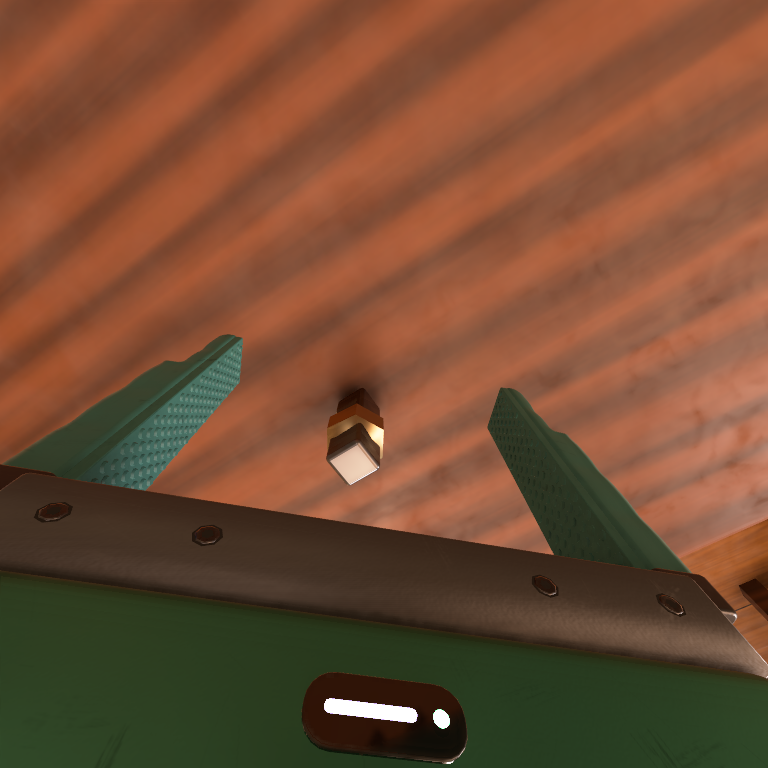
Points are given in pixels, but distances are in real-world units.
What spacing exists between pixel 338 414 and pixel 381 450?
0.117ft

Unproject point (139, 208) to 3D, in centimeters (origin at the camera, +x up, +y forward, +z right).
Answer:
(10.9, 25.7, -15.2)

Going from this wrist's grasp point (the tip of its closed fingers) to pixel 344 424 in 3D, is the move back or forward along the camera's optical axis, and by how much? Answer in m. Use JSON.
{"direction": "forward", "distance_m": 0.042}

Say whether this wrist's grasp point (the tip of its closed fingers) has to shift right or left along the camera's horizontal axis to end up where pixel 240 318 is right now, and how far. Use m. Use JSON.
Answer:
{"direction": "left", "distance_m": 0.092}

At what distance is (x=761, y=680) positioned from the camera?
0.063m

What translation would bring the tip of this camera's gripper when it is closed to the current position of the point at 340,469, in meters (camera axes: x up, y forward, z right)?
(-0.048, 0.027, -0.018)

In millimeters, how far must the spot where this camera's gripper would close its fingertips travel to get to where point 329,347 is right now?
93

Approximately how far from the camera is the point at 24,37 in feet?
0.736

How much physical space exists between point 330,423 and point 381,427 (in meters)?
0.032

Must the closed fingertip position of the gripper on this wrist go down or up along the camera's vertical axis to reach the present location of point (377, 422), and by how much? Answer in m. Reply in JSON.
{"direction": "down", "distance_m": 0.024}

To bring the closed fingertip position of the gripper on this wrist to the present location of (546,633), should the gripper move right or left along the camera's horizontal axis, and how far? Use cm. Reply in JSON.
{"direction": "right", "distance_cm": 3.2}

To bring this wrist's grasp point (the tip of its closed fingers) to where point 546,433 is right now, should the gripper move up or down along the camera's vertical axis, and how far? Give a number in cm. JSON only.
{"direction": "down", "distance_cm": 1.9}

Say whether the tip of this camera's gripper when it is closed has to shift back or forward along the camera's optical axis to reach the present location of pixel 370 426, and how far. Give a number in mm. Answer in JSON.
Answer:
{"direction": "forward", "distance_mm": 43}

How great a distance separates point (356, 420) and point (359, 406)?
0.016 metres

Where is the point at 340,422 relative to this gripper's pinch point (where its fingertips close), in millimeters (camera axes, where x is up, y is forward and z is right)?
(-23, 42, -20)

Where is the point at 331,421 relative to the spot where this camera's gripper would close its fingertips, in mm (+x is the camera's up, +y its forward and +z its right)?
(-23, 50, -26)

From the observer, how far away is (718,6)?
0.223 meters

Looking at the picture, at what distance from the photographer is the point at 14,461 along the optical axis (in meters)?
0.089

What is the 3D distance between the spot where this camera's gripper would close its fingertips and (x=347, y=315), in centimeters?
9.0

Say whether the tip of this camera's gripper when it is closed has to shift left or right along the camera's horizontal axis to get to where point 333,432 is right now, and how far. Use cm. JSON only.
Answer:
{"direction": "left", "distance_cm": 2.4}
